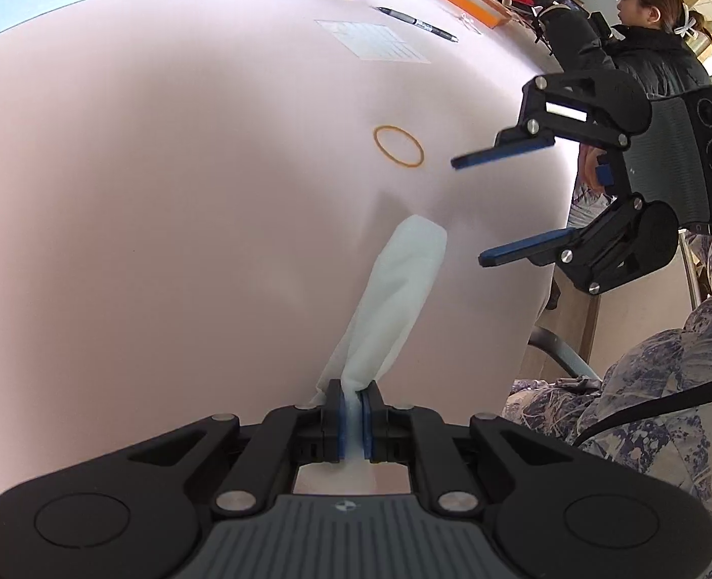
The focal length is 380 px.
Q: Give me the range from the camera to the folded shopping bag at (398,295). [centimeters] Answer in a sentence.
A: From the look of it, the folded shopping bag at (398,295) is 18.7 cm from the camera.
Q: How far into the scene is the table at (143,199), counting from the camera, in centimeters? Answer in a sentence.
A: The image puts the table at (143,199) at a depth of 17.8 cm.
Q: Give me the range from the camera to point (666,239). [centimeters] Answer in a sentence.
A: The distance between the lens and point (666,239) is 19.0 cm.
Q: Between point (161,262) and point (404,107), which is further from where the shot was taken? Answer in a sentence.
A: In terms of distance to the camera, between point (404,107) and point (161,262) the larger belongs to point (404,107).
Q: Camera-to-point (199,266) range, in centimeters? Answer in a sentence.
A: Point (199,266) sits 17.6 cm from the camera.
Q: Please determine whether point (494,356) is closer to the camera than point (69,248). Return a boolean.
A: False
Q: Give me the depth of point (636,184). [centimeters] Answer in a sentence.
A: Point (636,184) has a depth from the camera of 18.6 cm.
